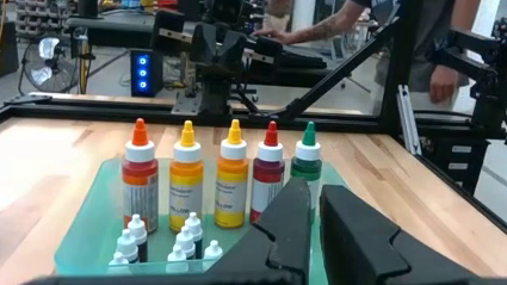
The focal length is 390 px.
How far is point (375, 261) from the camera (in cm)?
6.4
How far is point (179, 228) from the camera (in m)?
0.352
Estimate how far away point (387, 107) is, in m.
0.658
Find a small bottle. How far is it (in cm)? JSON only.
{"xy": [230, 162], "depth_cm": 36.2}
